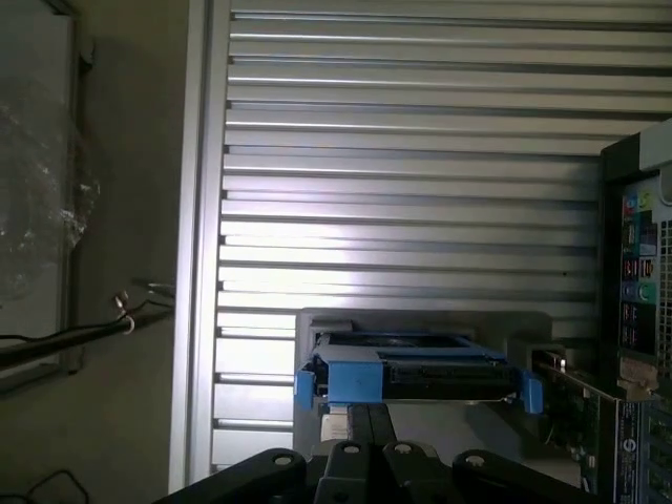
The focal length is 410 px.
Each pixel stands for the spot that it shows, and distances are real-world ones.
Straight-line distance, point column 538, row 260 to point column 545, row 132?
Around 0.111 m.

Is point column 312, row 160 nearer to the point the photo was taken from than point column 67, row 159?
Yes.

What's the camera depth reading for point column 620, row 426?
Around 0.330 m.

I'm wondering how far point column 125, row 426 is from point column 620, row 426.
Around 1.251 m.

Could you work out the distance between point column 312, row 160 and point column 547, row 117?
Around 0.207 m.

